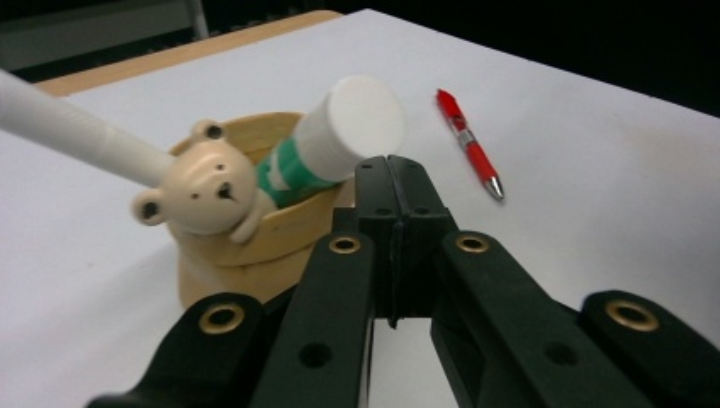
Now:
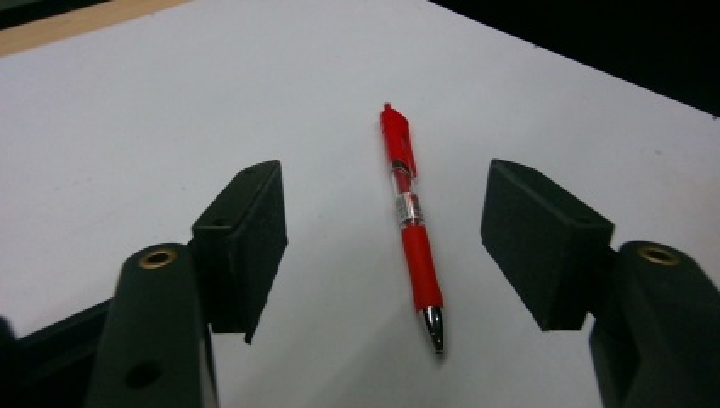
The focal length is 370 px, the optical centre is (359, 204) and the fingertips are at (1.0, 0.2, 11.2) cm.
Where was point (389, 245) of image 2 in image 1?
[459, 160]
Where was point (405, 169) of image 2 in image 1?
[460, 119]
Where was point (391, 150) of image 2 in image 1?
[448, 112]
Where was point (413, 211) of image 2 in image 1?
[471, 138]
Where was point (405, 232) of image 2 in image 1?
[468, 148]
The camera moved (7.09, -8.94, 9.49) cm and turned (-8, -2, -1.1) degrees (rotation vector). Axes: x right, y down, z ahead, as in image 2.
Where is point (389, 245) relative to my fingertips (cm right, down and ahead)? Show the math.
In image 1: (459, 160)
Lens distortion: small
Corrected for the turn = (459, 160) rotated by (8, 2, 1.1) degrees = (477, 108)
Disparity in y = 108 − 245 = -137 px
Pixels from centre = 108 − 204 = -96 px
Depth = (focal length × move down − pixels from centre × move ahead) ÷ disparity = (370 × (-8.94) − (-96) × 9.49) ÷ (-137) = (-3307.8 − (-911.04)) ÷ (-137) = -2396.76 ÷ (-137) = 17.5 cm
Right of the camera = (x − centre x) × depth ÷ focal length = (389 − 359) × 17.5 ÷ 370 = 1.4 cm
Down from the camera = (y − centre y) × depth ÷ focal length = (245 − 204) × 17.5 ÷ 370 = 1.9 cm
Offset = (right, down, depth) − fingertips = (1.4, 1.9, 17.5) − (1.0, 0.2, 11.2) = (0.4, 1.7, 6.3) cm
Between the fingers? no
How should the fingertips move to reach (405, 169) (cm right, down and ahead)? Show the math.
In image 1: (460, 119)
Lens distortion: small
Corrected for the turn = (460, 119) rotated by (8, 2, 1.1) degrees = (481, 63)
Disparity in y = 63 − 169 = -106 px
Pixels from centre = 63 − 204 = -141 px
Depth = (focal length × move down − pixels from centre × move ahead) ÷ disparity = (370 × (-8.94) − (-141) × 9.49) ÷ (-106) = (-3307.8 − (-1338.09)) ÷ (-106) = -1969.71 ÷ (-106) = 18.6 cm
Right of the camera = (x − centre x) × depth ÷ focal length = (405 − 359) × 18.6 ÷ 370 = 2.3 cm
Down from the camera = (y − centre y) × depth ÷ focal length = (169 − 204) × 18.6 ÷ 370 = -1.8 cm
Offset = (right, down, depth) − fingertips = (2.3, -1.8, 18.6) − (1.0, 0.2, 11.2) = (1.3, -2.0, 7.4) cm
Between the fingers? no
